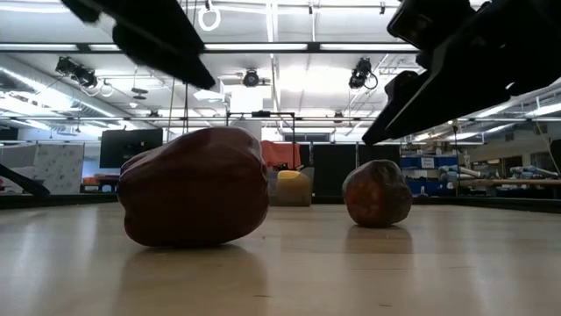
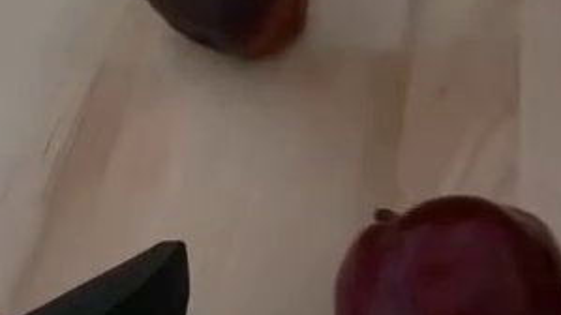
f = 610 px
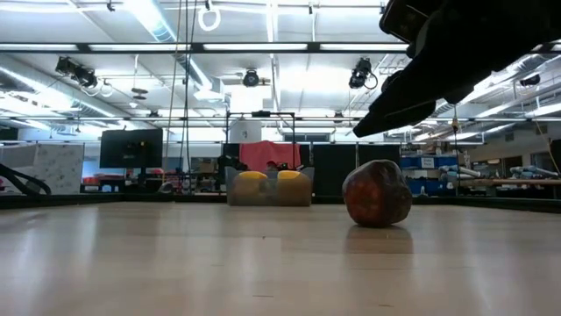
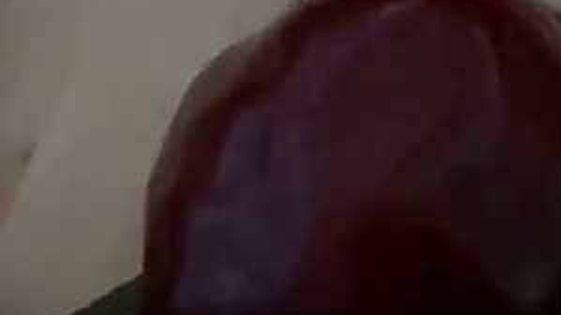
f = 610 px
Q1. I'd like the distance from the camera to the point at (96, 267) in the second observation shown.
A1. 25.0 cm

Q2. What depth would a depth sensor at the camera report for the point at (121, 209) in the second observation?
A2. 26.1 cm

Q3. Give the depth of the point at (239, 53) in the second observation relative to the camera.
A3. 27.0 cm

